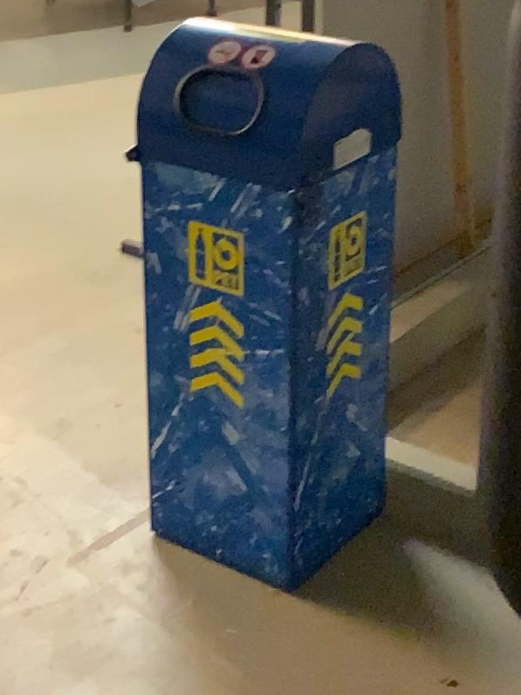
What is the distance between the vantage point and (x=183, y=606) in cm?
278

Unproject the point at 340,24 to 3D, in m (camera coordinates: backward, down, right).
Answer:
(-3.79, -0.89, 0.22)

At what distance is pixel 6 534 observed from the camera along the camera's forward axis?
2979 millimetres

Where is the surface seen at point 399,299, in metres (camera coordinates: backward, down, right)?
(-3.95, -0.14, 0.39)

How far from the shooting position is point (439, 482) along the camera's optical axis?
3.12m

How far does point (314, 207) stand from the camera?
254 centimetres

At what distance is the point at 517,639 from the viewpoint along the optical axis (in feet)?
8.72

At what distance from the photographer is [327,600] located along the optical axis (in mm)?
2809

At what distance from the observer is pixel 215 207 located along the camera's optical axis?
258 centimetres

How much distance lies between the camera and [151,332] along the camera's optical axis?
2847 millimetres

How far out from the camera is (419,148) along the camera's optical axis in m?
4.19
